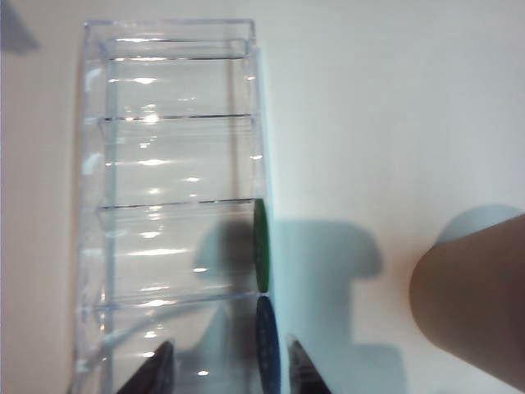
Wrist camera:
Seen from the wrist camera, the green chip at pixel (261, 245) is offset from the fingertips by 6 mm to the right.
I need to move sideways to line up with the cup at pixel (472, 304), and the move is 75 mm to the right.
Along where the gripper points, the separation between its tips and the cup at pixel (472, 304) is 25 mm.
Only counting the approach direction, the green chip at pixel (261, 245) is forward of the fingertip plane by 52 mm.
